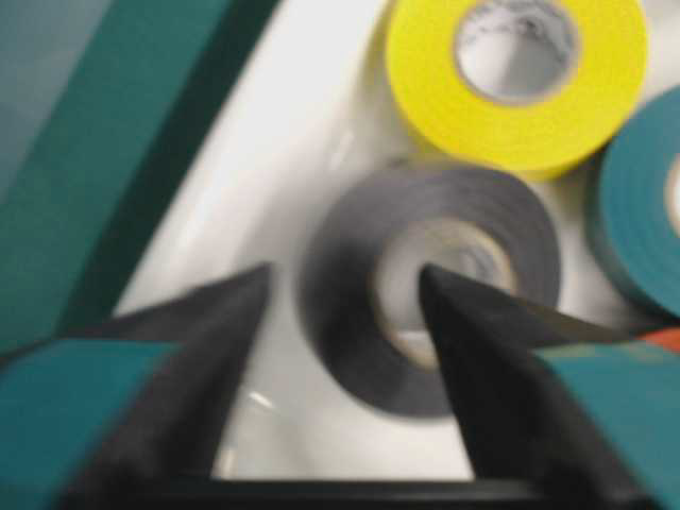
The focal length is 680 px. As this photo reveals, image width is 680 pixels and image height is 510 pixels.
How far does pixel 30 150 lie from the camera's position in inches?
8.92

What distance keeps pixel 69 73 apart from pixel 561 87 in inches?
6.27

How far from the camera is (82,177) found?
22.3cm

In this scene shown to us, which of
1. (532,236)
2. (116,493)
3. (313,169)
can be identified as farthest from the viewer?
(313,169)

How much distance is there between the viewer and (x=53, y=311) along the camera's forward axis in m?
0.216

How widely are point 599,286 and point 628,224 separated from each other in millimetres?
24

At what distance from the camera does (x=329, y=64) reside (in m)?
0.198

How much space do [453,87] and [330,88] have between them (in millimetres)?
37

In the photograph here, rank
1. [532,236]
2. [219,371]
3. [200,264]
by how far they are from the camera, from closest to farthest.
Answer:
[219,371] → [532,236] → [200,264]

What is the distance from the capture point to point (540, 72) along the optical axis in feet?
0.637

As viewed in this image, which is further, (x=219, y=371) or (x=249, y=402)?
(x=249, y=402)

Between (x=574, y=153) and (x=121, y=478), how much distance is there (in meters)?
0.147

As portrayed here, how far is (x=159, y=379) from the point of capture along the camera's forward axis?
99 mm

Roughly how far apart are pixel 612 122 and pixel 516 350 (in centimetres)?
11.2

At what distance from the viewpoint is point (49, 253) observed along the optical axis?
0.220m

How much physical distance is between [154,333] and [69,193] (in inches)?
5.01

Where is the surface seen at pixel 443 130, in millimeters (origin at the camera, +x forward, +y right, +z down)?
(192, 32, -34)

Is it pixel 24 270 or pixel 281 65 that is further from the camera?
pixel 24 270

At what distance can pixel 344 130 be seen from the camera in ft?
0.700

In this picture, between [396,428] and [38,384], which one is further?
[396,428]

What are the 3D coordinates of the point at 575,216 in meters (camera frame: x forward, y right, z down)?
(0.202, 0.074, -0.010)

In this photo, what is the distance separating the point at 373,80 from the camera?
212 millimetres

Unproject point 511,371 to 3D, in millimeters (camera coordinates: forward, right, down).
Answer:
(93, 25, 17)
